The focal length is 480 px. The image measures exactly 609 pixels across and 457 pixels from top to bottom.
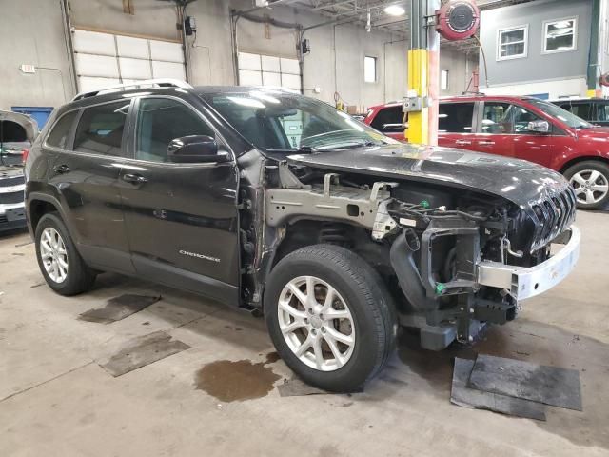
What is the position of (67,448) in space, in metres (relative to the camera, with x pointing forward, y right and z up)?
(2.13, -1.06, -0.99)

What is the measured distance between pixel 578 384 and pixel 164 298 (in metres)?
3.04

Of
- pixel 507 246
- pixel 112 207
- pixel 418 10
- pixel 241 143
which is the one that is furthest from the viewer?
pixel 418 10

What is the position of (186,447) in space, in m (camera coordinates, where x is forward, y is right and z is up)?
(2.11, -0.52, -0.97)

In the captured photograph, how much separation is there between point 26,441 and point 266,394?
1.13 m

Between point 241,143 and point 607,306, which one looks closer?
point 241,143

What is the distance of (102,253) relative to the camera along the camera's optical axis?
142 inches

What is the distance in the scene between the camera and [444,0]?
1519 cm

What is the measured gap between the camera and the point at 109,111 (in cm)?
352

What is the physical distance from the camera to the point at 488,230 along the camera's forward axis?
2115 mm

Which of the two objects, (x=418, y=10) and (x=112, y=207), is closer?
(x=112, y=207)

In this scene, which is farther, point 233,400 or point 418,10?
point 418,10

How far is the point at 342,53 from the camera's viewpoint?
20.1 metres

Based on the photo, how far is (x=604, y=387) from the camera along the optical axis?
97.7 inches

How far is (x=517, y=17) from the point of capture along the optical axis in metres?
15.7

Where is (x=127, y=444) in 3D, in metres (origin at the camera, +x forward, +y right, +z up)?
(2.14, -0.80, -0.97)

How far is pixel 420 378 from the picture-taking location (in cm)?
264

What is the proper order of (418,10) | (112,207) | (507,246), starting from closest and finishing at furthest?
1. (507,246)
2. (112,207)
3. (418,10)

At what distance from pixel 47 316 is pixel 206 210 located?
186 cm

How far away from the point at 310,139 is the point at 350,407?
1.61 metres

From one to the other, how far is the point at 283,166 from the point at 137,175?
3.70ft

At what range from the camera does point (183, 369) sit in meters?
2.80

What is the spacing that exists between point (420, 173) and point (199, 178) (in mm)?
1302
